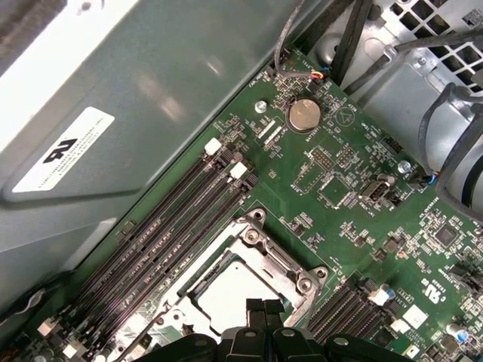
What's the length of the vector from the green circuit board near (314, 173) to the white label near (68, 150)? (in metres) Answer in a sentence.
distance from the green circuit board near (314, 173) to the white label near (68, 150) is roughly 0.146 metres
